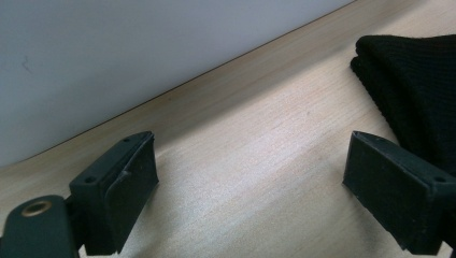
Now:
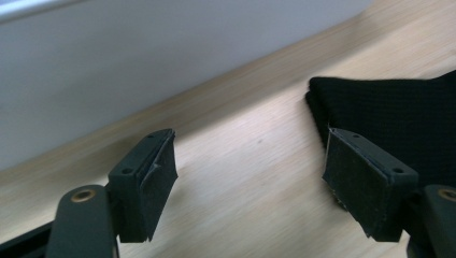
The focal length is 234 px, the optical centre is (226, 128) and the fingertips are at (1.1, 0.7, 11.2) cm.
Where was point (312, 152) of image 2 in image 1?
[371, 120]
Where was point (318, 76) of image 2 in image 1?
[368, 35]
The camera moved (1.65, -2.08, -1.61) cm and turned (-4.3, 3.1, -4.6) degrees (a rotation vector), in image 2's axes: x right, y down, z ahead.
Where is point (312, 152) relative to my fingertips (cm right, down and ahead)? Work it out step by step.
Same point in image 1: (371, 120)
Lens distortion: small
With the camera's turn undone = (371, 120) rotated by (4.3, -3.1, 4.6) degrees = (355, 114)
Parallax in x = 355 - 312 = 43 px
Pixels from centre = 355 - 226 = 129 px
Depth = (focal length * move right - pixels from centre * move ahead) / parallax = (234 * 1.65 - 129 * (-1.61)) / 43 = (386.1 - (-207.69)) / 43 = 593.79 / 43 = 13.8 cm
Right of the camera = (x - centre x) * depth / focal length = (312 - 226) * 13.8 / 234 = 5.1 cm
Down from the camera = (y - centre y) * depth / focal length = (152 - 128) * 13.8 / 234 = 1.4 cm
Offset = (right, down, depth) - fingertips = (5.1, 1.4, 13.8) - (1.1, 0.7, 11.2) = (4.0, 0.7, 2.6) cm
Between the fingers? no
